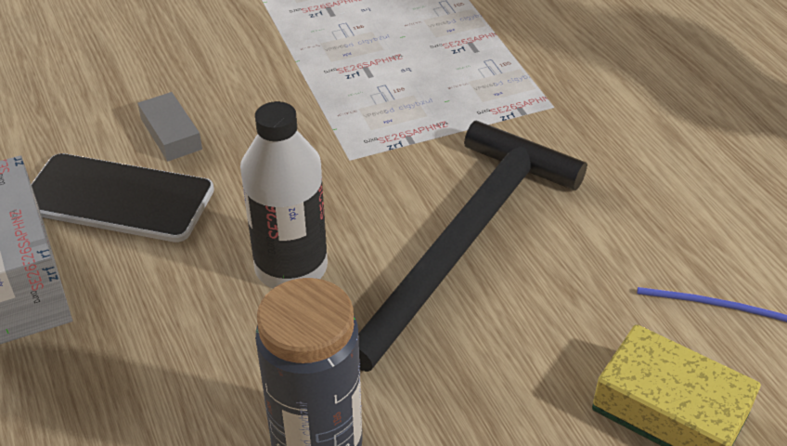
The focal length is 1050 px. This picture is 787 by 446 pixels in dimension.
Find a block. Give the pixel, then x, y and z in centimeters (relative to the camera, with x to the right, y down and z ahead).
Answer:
[170,126], at (-20.5, -8.8, 96.6)

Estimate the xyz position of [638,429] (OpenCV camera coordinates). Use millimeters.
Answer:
(175, 147, 749)

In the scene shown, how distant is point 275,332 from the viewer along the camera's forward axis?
0.64 metres

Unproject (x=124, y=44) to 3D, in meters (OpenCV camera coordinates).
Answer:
(-0.279, -0.185, 1.092)

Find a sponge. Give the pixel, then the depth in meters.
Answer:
[673,393], 0.732 meters

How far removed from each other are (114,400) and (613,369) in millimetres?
364

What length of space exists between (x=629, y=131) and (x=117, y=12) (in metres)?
0.56

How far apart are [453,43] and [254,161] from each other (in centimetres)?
38.5

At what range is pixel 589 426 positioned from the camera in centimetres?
75.8

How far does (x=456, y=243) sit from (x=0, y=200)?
0.36 m

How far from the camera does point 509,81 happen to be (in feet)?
3.43

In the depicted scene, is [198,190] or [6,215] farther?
[198,190]

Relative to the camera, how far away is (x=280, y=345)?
0.63 m

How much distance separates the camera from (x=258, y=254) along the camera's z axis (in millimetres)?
833

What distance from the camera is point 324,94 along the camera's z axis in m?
1.03

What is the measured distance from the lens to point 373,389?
30.76 inches

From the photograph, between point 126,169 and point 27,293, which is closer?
point 27,293

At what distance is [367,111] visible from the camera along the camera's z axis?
3.324 ft

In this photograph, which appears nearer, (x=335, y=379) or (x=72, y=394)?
(x=335, y=379)
